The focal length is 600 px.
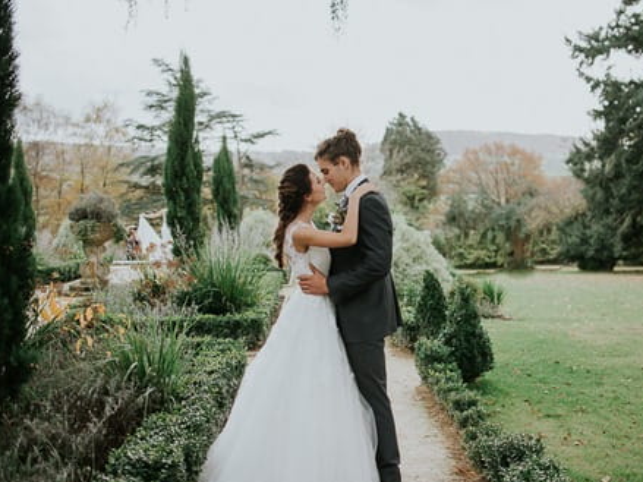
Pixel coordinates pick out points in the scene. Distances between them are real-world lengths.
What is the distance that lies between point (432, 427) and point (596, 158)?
1036 inches

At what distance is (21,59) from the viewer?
12.6 ft

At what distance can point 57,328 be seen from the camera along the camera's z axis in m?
5.80

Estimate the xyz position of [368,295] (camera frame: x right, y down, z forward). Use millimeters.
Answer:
(307, 356, 3895)

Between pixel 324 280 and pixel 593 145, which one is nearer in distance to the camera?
pixel 324 280

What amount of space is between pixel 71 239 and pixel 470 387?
59.2ft

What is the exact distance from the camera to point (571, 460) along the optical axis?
4.93 metres

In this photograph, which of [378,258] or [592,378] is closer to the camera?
[378,258]

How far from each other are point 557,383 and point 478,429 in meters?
3.33

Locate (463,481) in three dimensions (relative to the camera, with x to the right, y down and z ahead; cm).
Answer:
(105, 178, 436)

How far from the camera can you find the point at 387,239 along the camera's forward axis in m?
3.82

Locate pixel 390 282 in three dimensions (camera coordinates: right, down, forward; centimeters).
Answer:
(48, 28, 410)

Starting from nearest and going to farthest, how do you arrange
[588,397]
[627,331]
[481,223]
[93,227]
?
1. [588,397]
2. [627,331]
3. [93,227]
4. [481,223]

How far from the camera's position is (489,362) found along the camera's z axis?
736 cm

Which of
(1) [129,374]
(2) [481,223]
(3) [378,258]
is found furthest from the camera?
(2) [481,223]

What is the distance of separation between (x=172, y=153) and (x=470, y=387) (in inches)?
360

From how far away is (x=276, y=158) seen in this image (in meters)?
39.6

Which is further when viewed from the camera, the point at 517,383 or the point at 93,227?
the point at 93,227

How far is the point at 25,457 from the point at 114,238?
15.4 meters

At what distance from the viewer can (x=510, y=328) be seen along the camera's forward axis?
11692 millimetres

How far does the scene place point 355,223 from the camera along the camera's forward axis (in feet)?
12.4

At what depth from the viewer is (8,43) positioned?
370 cm

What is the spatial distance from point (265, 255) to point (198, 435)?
15.0 metres
